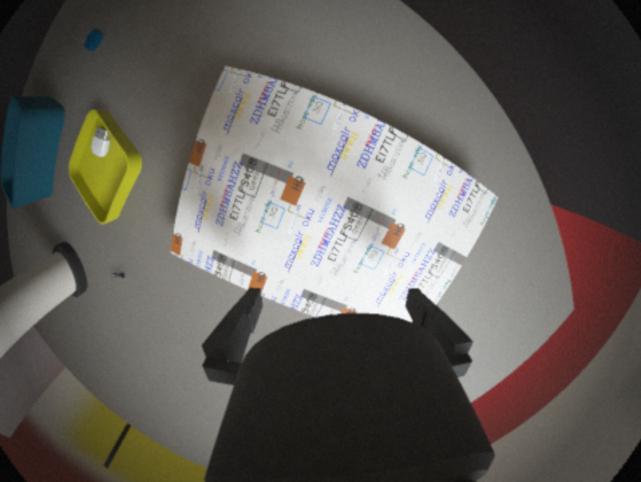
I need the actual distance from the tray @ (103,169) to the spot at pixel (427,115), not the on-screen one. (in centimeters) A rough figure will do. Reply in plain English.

The actual distance between the tray @ (103,169) and the spot at pixel (427,115) is close to 33 centimetres.

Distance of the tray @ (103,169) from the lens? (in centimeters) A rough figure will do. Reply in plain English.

The camera sees the tray @ (103,169) at a depth of 17 centimetres.

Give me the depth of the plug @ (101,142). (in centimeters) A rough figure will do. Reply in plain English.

The plug @ (101,142) is at a depth of 15 centimetres.

